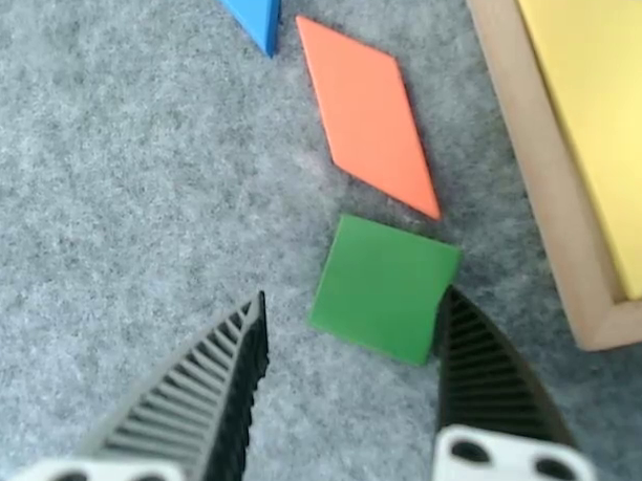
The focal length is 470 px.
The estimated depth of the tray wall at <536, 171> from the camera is 12.7 cm.
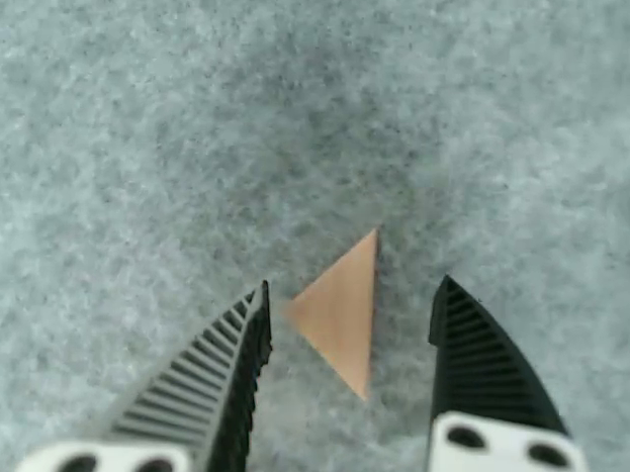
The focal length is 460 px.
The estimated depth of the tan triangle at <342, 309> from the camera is 12.9 cm.
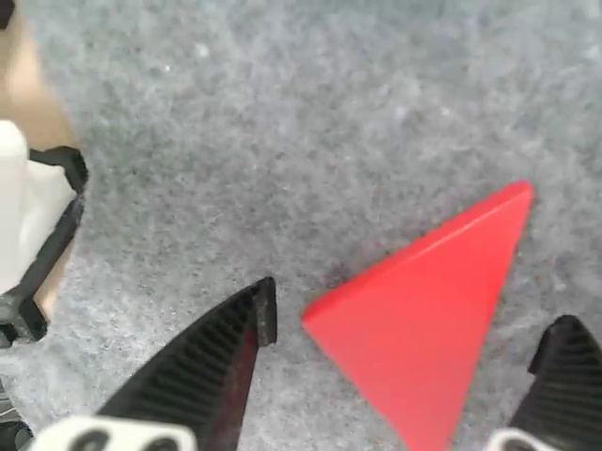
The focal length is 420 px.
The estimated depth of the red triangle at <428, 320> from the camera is 11.1 cm.
